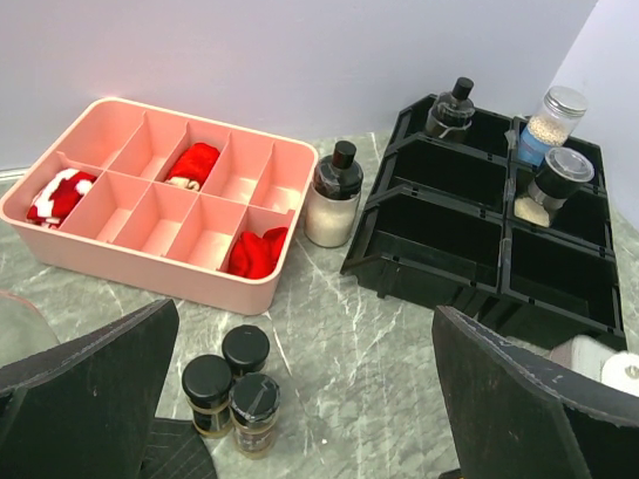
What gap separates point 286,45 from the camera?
63.4cm

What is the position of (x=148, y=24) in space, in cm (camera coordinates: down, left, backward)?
(-26.0, 20.6, -56.2)

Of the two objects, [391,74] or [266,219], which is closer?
[266,219]

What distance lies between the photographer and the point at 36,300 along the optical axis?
0.51 meters

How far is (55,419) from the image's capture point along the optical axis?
8.1cm

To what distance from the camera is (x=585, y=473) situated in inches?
2.40

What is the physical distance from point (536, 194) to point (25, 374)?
0.62m

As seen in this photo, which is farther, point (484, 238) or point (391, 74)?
point (391, 74)

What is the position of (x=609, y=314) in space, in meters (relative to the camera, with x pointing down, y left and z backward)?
(0.092, -0.354, -0.550)

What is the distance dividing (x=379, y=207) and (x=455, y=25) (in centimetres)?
32.1

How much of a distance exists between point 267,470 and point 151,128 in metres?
0.46

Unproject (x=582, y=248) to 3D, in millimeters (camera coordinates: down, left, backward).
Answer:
(12, -320, -552)

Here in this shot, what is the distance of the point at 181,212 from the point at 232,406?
0.30 m

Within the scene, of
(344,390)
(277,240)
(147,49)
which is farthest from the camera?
(147,49)

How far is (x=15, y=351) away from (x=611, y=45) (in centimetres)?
88.5

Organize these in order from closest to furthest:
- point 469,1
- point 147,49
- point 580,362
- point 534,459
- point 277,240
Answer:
point 534,459 → point 580,362 → point 277,240 → point 147,49 → point 469,1

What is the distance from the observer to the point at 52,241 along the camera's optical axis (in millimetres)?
483

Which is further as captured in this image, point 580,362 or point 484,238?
point 484,238

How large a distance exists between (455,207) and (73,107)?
511 millimetres

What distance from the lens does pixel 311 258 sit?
59.3 centimetres

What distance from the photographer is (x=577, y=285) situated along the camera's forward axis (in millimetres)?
592

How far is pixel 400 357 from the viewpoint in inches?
20.33

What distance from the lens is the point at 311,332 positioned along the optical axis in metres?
0.52
